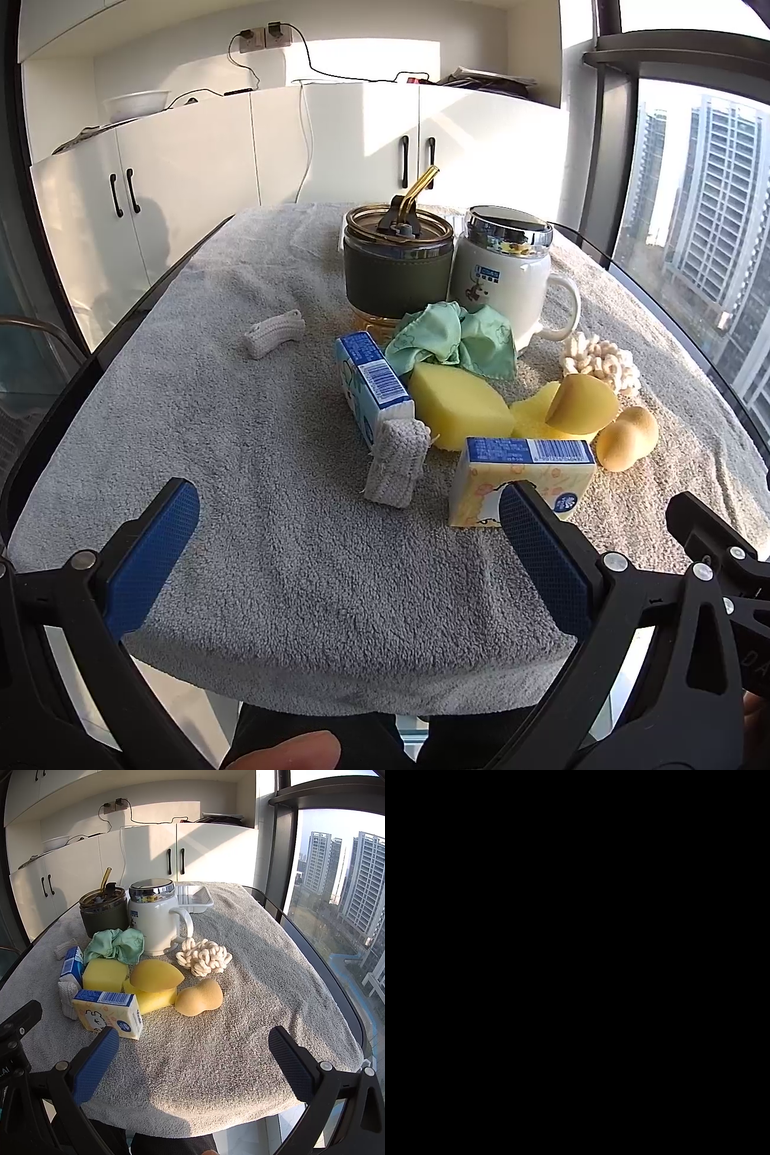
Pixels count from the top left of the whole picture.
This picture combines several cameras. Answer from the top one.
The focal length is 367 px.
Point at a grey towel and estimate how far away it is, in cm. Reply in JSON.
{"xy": [232, 474], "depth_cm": 22.4}
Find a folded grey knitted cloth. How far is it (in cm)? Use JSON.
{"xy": [396, 462], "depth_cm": 19.0}
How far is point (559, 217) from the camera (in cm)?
78.3
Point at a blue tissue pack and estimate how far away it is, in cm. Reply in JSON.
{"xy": [371, 383], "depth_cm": 21.0}
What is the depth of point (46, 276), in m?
0.900
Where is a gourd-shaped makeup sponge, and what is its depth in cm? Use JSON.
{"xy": [627, 439], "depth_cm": 19.2}
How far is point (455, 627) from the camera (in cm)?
14.7
